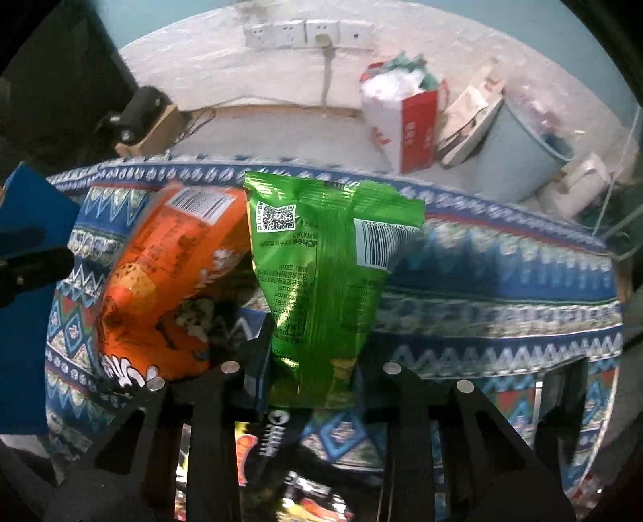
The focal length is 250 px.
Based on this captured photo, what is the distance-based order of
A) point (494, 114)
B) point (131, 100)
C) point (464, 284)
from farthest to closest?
point (131, 100)
point (494, 114)
point (464, 284)

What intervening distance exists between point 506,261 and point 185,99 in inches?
40.03

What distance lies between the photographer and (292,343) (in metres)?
0.085

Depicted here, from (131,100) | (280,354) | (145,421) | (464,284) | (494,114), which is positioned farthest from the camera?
(131,100)

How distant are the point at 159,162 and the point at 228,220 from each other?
5.57 inches

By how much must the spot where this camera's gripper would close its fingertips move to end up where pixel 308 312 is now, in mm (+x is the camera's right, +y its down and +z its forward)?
(-2, -18, -45)

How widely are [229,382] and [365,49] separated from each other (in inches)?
28.31

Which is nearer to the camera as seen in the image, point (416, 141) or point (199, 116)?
point (416, 141)

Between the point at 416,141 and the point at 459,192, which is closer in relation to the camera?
the point at 459,192

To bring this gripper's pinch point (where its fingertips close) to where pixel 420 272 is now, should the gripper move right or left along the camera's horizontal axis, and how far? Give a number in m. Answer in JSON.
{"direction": "right", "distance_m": 0.070}

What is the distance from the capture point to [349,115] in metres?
0.685

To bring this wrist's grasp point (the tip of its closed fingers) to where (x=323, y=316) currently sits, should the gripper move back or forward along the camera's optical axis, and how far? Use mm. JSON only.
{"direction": "back", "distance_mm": 45}

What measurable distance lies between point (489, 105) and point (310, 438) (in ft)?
2.297

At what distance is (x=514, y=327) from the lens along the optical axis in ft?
0.448

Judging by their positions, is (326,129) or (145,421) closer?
(145,421)

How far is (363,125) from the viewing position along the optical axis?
676mm

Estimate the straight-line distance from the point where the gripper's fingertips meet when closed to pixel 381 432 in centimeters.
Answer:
9.2

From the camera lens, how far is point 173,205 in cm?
11.2

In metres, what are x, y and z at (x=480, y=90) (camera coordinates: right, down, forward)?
(0.419, -0.418, 0.395)

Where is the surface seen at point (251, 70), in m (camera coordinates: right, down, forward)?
(-0.181, -0.576, 0.574)

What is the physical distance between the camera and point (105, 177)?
189mm

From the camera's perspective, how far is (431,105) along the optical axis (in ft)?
1.325

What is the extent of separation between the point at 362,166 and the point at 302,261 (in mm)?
620

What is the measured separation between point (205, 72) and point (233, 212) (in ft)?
2.650

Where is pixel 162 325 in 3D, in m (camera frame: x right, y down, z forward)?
(-0.073, 0.032, 0.103)

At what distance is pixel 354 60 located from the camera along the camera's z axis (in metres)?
0.498

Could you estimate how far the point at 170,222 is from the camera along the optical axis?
4.17 inches
